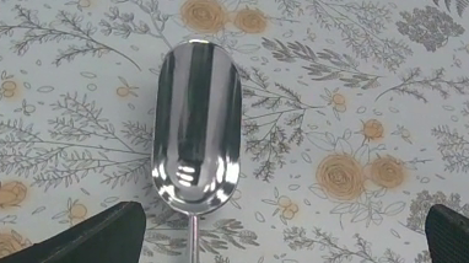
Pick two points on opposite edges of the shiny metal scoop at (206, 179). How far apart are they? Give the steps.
Actual size ≈ 5.4 cm
Opposite edges: (152, 177), (237, 181)
Size in the image = √((237 − 152)² + (181 − 177)²) = 85 px
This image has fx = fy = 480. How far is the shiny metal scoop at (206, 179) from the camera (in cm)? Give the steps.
Depth = focal length × actual size ÷ size in the image = 480 × 5.4 ÷ 85 = 30.5 cm
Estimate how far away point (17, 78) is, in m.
0.35
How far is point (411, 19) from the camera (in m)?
0.47
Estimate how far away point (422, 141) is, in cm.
41.2
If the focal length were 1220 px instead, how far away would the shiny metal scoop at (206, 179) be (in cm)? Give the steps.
Depth = focal length × actual size ÷ size in the image = 1220 × 5.4 ÷ 85 = 77.5 cm
